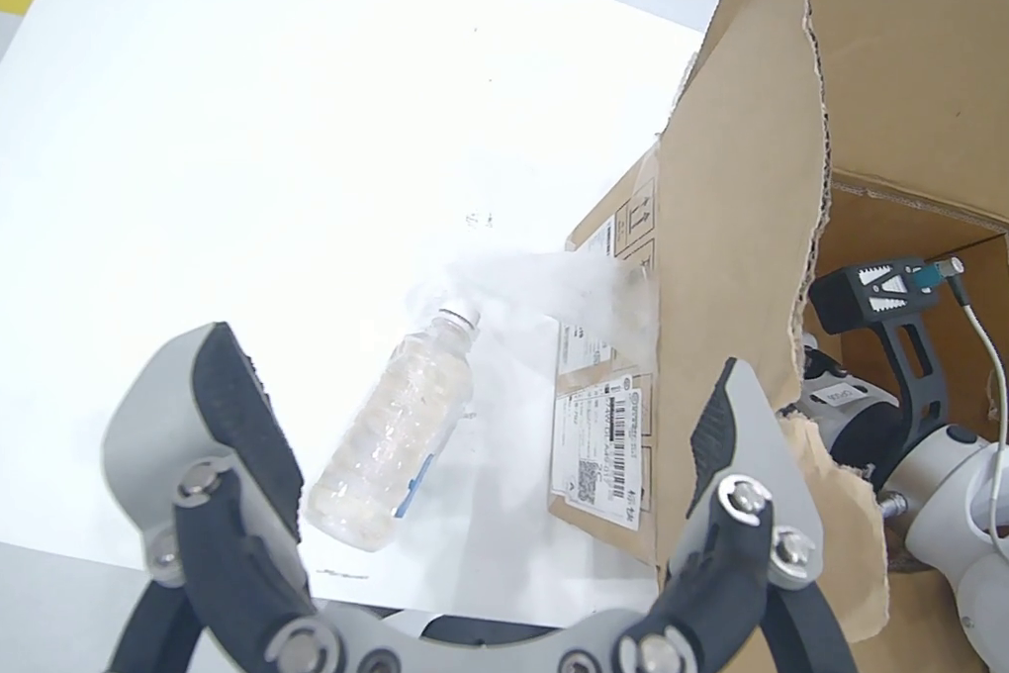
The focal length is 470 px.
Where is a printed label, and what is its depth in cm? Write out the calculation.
Location: (599, 421)
Opposite edges: (596, 385), (596, 515)
Apparent span = 515 - 385 = 130 px
Physical span: about 8.0 cm
Distance = focal length * physical span / apparent span = 470 * 8.0 / 130 = 28.9 cm
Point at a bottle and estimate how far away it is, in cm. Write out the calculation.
Location: (418, 399)
Opposite edges: (337, 538), (469, 305)
Apparent span = sqrt((469 - 337)^2 + (538 - 305)^2) = 268 px
Physical span: about 18.3 cm
Distance = focal length * physical span / apparent span = 470 * 18.3 / 268 = 32.1 cm
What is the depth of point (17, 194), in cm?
33.3
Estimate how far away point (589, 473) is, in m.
0.30
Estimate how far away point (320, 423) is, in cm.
35.5
